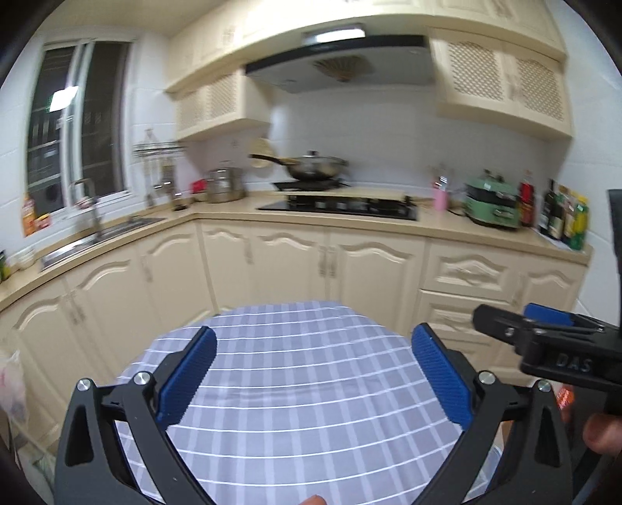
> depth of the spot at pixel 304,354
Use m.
0.376 m
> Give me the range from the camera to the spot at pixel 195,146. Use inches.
67.4 in
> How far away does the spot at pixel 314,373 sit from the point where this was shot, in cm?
33.7 cm
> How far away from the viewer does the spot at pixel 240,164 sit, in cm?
169.2 cm
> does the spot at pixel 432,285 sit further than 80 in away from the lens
No
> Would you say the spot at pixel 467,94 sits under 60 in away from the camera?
Yes
